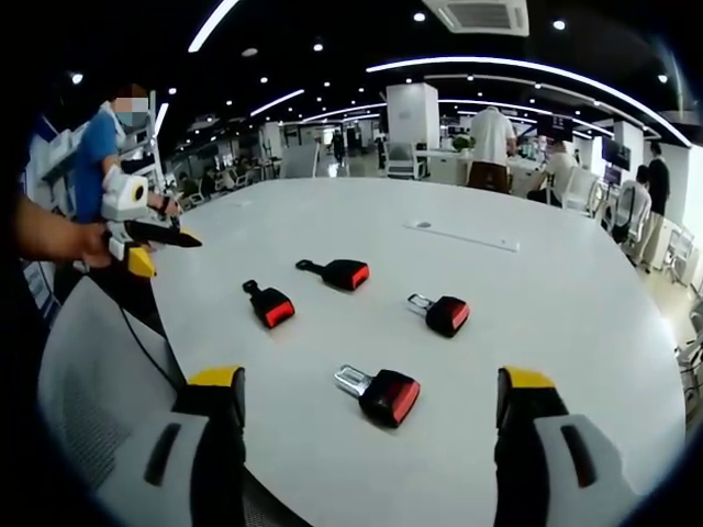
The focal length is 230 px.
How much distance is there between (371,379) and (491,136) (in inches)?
108.91

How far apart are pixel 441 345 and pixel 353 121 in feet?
22.675

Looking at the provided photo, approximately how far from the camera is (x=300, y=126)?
19.028 feet

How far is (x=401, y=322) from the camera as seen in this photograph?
308mm

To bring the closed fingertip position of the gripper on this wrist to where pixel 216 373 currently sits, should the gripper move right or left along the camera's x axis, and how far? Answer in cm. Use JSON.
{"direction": "left", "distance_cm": 6.8}

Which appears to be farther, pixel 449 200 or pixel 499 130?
pixel 499 130

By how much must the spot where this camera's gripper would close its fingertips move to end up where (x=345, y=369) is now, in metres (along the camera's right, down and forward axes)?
(-0.022, 0.054, 0.125)

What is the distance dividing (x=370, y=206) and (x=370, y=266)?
1.276 ft

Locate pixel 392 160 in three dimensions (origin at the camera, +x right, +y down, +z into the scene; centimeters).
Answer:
(43.9, -152.1, 298.5)

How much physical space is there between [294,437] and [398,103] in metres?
5.953

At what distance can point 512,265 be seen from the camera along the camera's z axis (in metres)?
0.401

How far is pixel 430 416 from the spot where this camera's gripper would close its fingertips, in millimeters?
123

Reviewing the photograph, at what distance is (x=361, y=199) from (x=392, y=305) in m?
0.629

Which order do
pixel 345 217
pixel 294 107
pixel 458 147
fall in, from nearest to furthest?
pixel 345 217 → pixel 458 147 → pixel 294 107

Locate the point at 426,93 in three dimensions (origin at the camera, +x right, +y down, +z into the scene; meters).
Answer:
(1.489, -3.998, 4.018)

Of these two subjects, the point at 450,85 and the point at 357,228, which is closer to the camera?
the point at 357,228

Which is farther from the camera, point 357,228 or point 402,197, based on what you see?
point 402,197

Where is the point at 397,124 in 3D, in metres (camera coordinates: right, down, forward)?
(0.848, -3.437, 4.699)

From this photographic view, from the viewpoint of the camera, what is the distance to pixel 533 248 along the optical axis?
1.492 feet

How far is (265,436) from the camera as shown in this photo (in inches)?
6.91

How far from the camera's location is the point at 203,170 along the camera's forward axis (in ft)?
15.758

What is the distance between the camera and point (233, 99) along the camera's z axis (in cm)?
394.7

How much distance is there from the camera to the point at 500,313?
297 millimetres

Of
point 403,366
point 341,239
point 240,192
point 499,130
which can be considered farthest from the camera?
point 499,130

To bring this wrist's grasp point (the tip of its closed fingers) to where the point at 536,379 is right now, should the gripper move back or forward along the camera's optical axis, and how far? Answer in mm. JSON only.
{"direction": "back", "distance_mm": 52}

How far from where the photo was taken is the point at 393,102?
446.2 centimetres

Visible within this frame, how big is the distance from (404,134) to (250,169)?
398.0 cm
